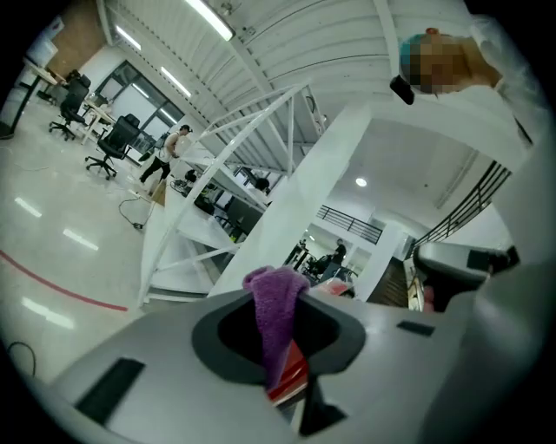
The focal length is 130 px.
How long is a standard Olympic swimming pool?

A standard Olympic swimming pool is 50 metres long.

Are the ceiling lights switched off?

No, the ceiling lights are on.

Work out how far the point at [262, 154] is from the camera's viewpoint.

around 1120 mm

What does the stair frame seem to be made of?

White-painted metal

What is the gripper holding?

The gripper is holding a purple cloth.

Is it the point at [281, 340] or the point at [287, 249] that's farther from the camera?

the point at [287, 249]

